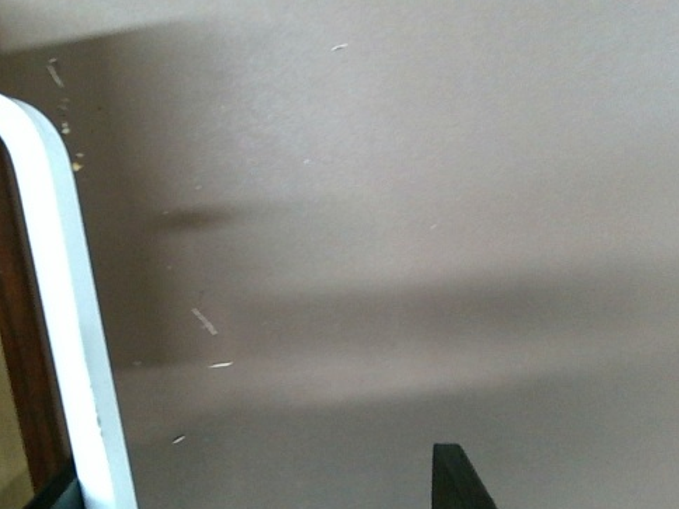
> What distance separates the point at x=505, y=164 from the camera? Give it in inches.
10.3 in.
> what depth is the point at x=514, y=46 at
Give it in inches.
10.0 in.
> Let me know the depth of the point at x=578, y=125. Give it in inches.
10.1 in.
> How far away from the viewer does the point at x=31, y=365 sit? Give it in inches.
6.2 in.
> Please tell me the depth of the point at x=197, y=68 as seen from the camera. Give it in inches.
10.0 in.
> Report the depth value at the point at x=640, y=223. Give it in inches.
10.4 in.
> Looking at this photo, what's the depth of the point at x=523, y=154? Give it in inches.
10.2 in.
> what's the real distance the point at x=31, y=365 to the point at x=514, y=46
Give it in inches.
9.3 in.
